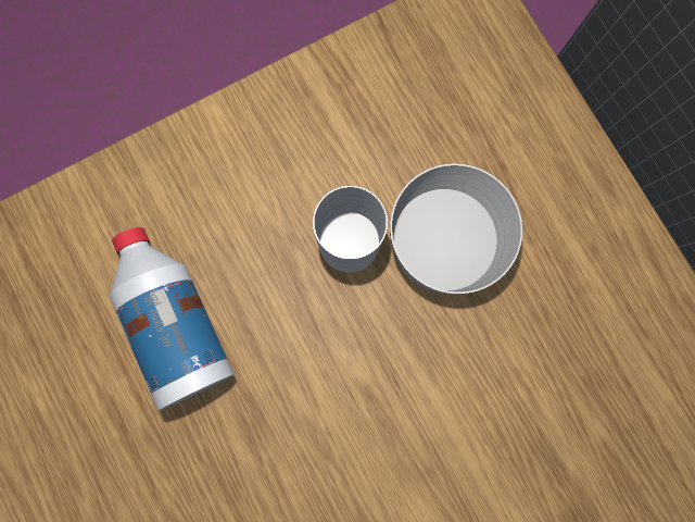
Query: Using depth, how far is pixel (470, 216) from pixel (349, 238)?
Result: 5 inches
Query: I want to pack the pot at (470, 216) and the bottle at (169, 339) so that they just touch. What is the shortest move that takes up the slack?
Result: 7 inches
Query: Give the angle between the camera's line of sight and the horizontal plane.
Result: 82°
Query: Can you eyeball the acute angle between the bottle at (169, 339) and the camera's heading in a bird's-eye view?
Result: 28°
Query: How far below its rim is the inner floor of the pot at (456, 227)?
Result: 2 inches
